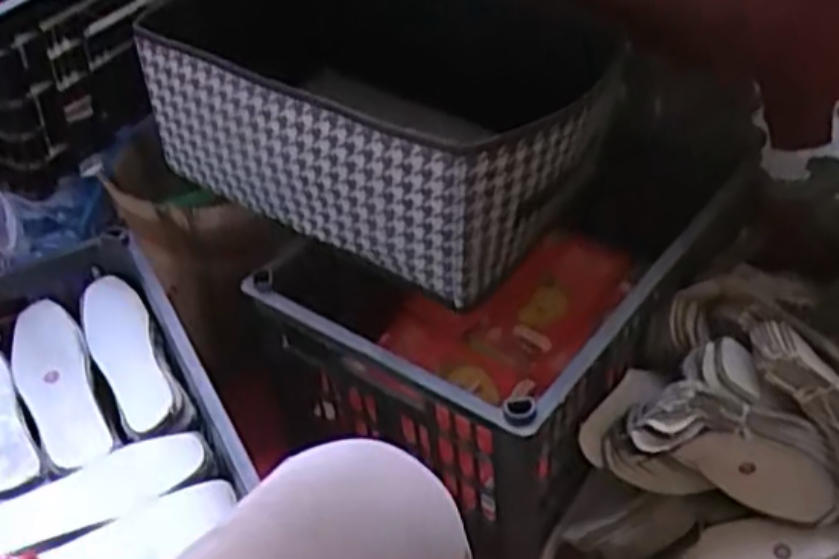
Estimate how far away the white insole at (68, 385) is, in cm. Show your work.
Opposite edges: (31, 304), (82, 467)
Real size ≈ 17.1 cm
Size in pixels = √((82 - 31)² + (467 - 304)²) = 171 px
Focal length ≈ 880 px
Distance from the camera = focal length × real size / size in pixels = 880 × 17.1 / 171 = 88.0 cm
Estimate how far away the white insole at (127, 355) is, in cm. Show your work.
Opposite edges: (100, 277), (151, 432)
Real size ≈ 16.8 cm
Size in pixels = √((151 - 100)² + (432 - 277)²) = 163 px
Distance from the camera = focal length × real size / size in pixels = 880 × 16.8 / 163 = 90.7 cm
